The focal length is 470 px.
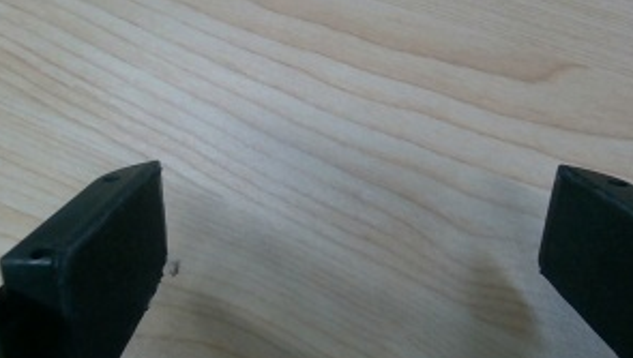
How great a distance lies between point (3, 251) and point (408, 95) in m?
0.118

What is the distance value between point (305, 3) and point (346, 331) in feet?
0.356

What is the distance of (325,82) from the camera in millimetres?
141

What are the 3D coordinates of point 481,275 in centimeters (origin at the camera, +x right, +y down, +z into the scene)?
(4.0, 2.3, 11.3)

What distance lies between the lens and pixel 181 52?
0.487 feet

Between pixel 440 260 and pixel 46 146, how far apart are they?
4.48 inches

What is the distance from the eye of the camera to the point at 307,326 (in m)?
0.108

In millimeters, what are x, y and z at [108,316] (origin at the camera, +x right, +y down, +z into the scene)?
(-32, 21, 71)

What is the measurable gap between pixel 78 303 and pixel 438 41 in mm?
127

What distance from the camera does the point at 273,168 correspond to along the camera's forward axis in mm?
128

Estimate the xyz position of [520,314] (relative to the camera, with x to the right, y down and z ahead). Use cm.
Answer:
(4.7, 3.1, 10.9)

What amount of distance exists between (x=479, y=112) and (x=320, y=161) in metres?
0.049

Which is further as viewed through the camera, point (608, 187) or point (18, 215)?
point (18, 215)

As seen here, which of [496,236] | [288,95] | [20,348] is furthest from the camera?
[288,95]

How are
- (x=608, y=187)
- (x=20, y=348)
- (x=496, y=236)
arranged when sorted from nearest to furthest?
(x=20, y=348)
(x=608, y=187)
(x=496, y=236)

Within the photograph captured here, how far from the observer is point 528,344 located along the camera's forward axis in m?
0.106

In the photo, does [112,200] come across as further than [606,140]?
No

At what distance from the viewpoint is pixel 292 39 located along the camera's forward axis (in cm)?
15.0

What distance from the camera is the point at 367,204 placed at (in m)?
0.122

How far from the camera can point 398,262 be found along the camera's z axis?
0.376ft

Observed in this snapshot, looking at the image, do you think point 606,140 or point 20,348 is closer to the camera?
point 20,348

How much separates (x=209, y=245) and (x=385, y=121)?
0.197ft

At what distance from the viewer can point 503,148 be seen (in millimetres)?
129
